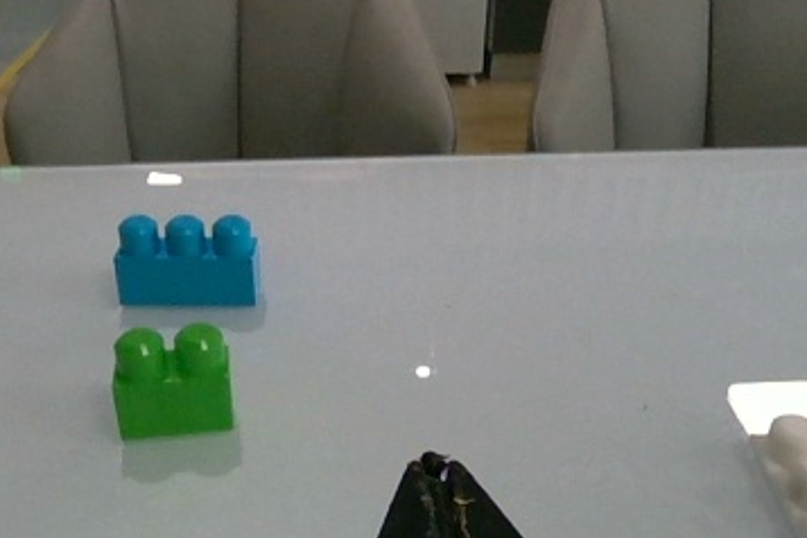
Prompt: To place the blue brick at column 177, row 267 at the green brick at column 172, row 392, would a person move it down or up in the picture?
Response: down

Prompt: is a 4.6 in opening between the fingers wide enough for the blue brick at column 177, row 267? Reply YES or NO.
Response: YES.

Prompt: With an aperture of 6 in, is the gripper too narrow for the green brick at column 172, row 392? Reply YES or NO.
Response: NO.

